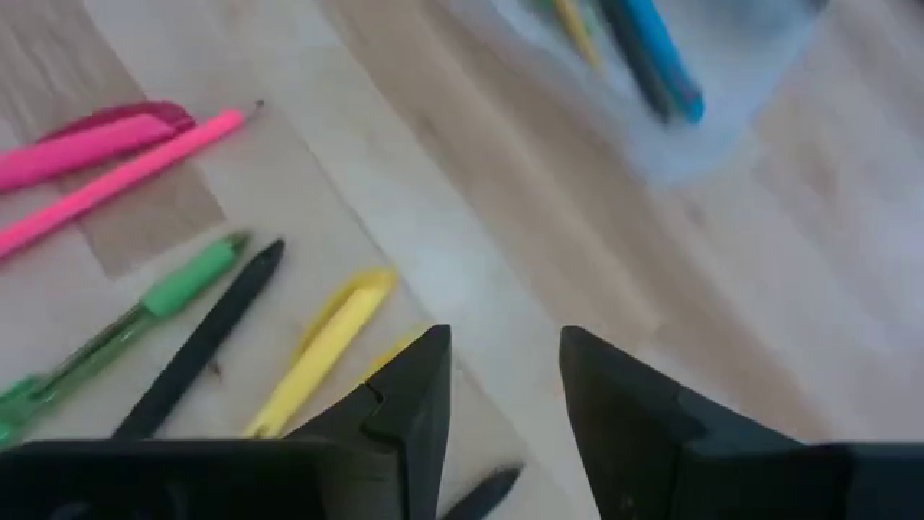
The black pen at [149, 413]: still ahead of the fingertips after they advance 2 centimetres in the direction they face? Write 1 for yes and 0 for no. 1
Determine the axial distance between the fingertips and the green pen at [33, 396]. The green pen at [33, 396] is 0.030 metres ahead.
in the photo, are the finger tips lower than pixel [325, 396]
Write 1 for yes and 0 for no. 0.
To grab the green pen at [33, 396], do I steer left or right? Left for the green pen at [33, 396].
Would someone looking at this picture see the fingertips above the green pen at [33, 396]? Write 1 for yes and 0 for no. 1.
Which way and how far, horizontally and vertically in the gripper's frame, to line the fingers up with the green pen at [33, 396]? It's 0.150 metres left and 0.037 metres down.
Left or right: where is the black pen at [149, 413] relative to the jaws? Pretty sure it's left.
